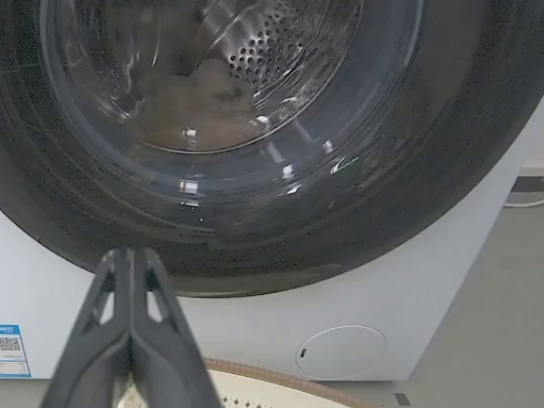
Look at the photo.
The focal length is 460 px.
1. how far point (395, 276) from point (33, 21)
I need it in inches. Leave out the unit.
18.5
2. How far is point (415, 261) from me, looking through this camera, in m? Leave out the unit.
0.578
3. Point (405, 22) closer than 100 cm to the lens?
Yep.
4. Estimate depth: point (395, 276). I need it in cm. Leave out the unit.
58.7
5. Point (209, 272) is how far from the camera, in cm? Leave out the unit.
47.0
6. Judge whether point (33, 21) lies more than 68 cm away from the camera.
Nope.
